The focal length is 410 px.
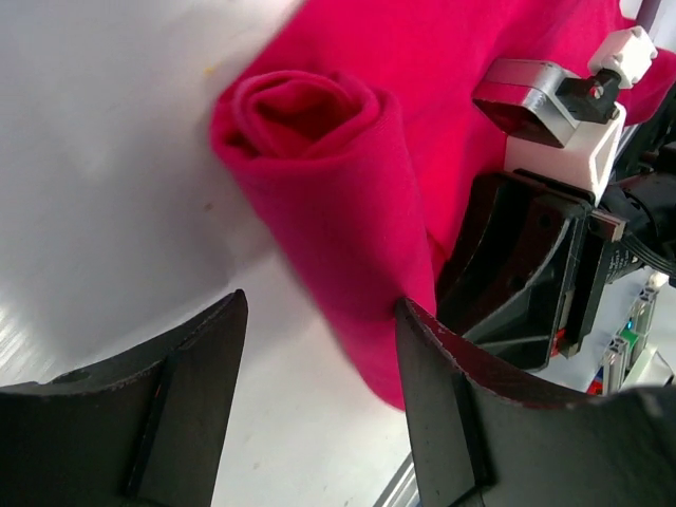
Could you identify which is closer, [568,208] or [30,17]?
[30,17]

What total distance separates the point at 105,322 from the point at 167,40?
88 millimetres

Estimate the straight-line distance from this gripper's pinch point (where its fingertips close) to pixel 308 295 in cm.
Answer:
4.3

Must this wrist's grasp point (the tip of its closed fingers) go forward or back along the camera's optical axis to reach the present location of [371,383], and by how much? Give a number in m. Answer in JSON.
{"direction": "forward", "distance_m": 0.057}

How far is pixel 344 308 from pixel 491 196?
111 mm

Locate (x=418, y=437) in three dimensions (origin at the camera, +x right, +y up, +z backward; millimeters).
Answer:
(22, -49, -110)

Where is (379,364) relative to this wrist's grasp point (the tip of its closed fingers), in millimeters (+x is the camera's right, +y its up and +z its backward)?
(26, -32, -38)

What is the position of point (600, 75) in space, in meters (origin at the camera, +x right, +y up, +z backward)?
(0.120, 0.082, -0.186)

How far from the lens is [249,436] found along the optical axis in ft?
0.657

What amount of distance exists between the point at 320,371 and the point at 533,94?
16.8 centimetres

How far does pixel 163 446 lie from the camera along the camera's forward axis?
81 mm

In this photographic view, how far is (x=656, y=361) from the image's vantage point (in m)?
1.013

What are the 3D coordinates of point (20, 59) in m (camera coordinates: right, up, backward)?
(-0.075, 0.046, -0.097)

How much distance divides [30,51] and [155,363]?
0.264ft

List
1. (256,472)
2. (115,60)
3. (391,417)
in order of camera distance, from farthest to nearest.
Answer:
1. (391,417)
2. (256,472)
3. (115,60)

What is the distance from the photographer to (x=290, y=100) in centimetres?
13.2

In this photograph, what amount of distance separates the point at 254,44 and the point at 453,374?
0.116 metres

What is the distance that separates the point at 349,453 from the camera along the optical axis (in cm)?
27.1

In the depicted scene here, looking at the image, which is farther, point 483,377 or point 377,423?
point 377,423

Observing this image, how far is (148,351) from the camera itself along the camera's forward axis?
9.2cm

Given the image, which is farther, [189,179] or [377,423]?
[377,423]

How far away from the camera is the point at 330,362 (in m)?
0.221

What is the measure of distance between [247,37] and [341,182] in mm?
56

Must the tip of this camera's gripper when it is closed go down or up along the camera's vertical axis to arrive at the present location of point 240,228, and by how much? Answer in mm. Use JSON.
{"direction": "up", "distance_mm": 28}

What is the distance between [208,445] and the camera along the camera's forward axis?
10.9cm

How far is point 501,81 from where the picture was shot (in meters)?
0.195

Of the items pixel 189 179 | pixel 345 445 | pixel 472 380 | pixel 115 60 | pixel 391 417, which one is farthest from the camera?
pixel 391 417
